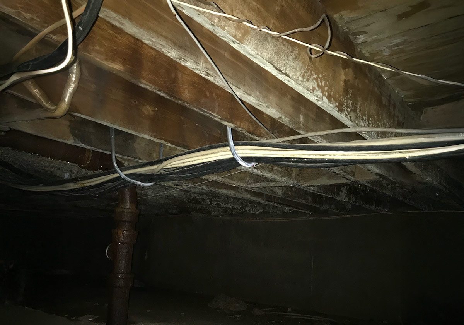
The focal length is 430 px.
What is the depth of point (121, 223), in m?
1.729
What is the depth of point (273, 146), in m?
1.047
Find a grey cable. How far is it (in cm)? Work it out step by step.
Location: (116, 165)
Edge pixels: (109, 128), (139, 185)
Size in the image = √((139 - 109)² + (185 - 128)²) = 64 px
Physical size ≈ 20.5 cm
Distance from the camera = focal length · physical size / size in the image = 430 · 20.5 / 64 = 137.7 cm
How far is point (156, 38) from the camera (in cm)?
88.8
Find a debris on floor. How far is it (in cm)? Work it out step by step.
Location: (227, 303)
Edge pixels: (211, 301), (246, 306)
Size in the image = √((246 - 211)² + (306 - 301)²) = 35 px
Physical size ≈ 26.3 cm
Distance from the camera = focal length · physical size / size in the image = 430 · 26.3 / 35 = 323.1 cm
